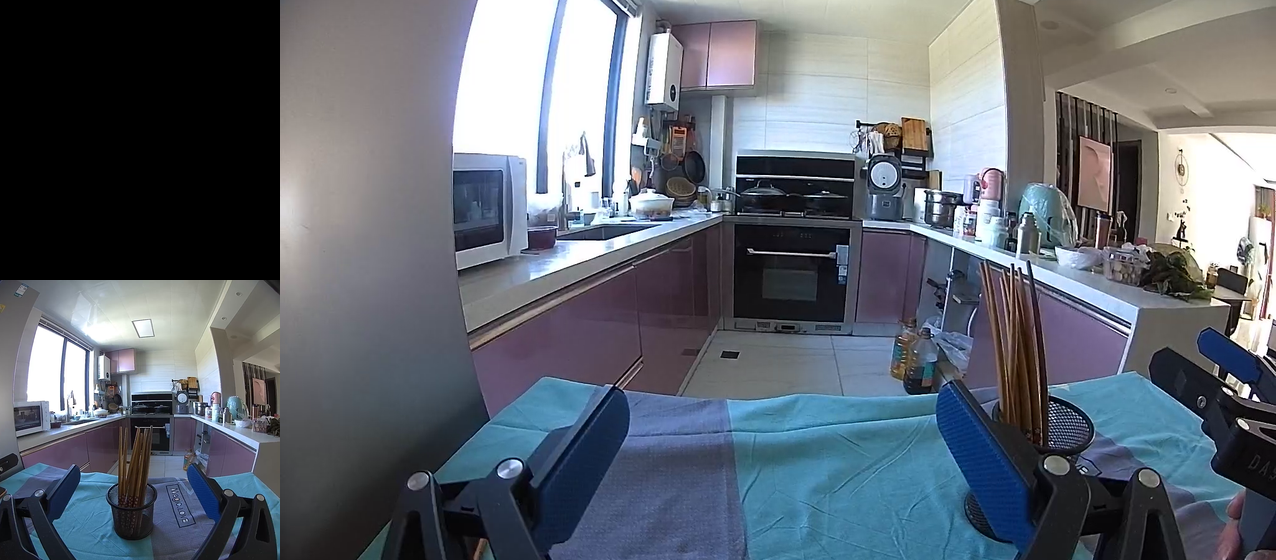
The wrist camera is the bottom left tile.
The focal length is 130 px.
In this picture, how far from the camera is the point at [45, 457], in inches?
I'd estimate 24.9 inches.
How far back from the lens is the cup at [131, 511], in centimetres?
It's 15.0 centimetres away.
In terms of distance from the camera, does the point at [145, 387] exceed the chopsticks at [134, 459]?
Yes
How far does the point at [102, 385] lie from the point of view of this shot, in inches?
99.1 inches or so.
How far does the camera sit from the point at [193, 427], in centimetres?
Looks like 211.3 centimetres.
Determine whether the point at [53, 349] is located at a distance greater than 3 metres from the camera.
No
